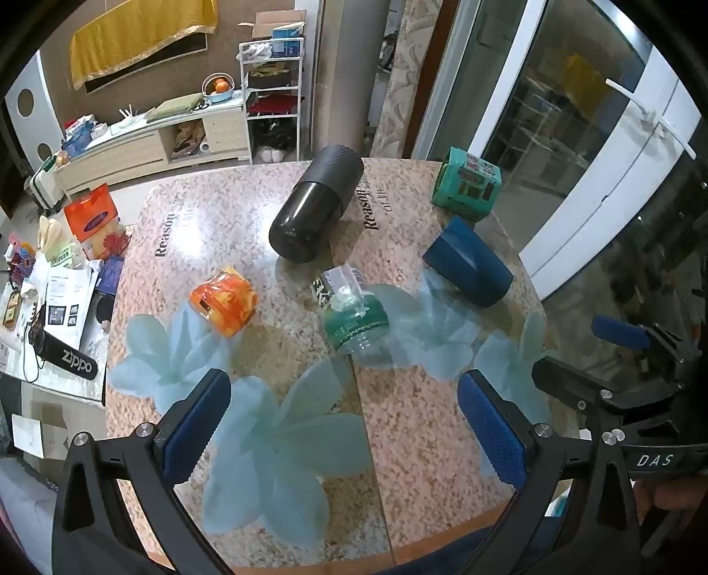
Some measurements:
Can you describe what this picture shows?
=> A two-fingered gripper is held over a speckled table with flower patterns, on which there are a black bottle, a dark blue cup, a green box, a clear container and an orange packet, with a cluttered room behind.
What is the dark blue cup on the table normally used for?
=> Holding drinks
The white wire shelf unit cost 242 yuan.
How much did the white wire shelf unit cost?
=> 242 yuan
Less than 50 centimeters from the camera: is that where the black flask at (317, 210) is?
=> Yes
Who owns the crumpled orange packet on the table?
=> The photo can't show who owns the packet.
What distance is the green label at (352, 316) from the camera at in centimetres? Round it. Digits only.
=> 25
